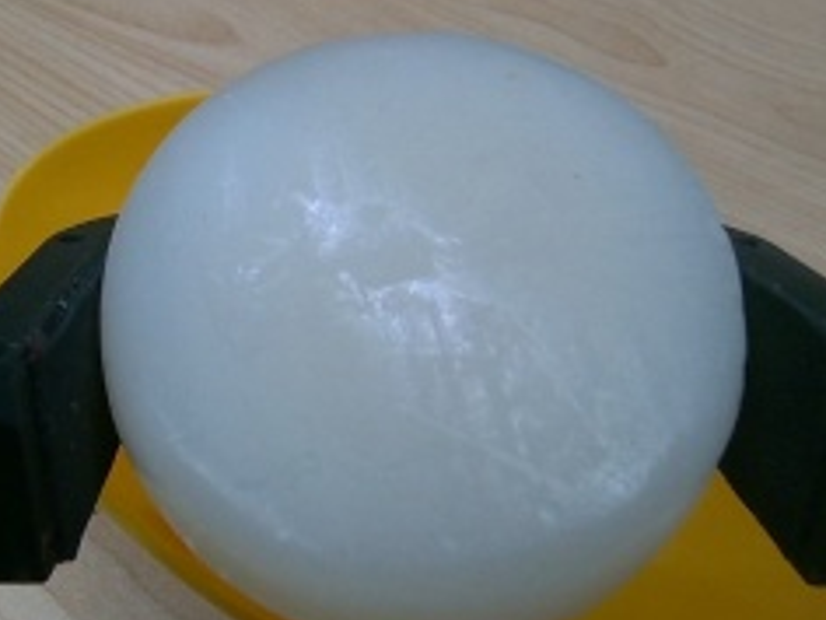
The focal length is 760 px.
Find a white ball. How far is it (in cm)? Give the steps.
Position in the image: (425, 302)
Edges: (201, 555), (639, 116)
Size in pixels = √((639 − 201)² + (555 − 116)²) = 620 px
Physical size ≈ 6.1 cm
Depth = focal length × physical size ÷ size in pixels = 760 × 6.1 ÷ 620 = 7.5 cm
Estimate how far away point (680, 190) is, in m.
0.08
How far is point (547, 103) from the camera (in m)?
0.08
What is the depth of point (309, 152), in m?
0.07
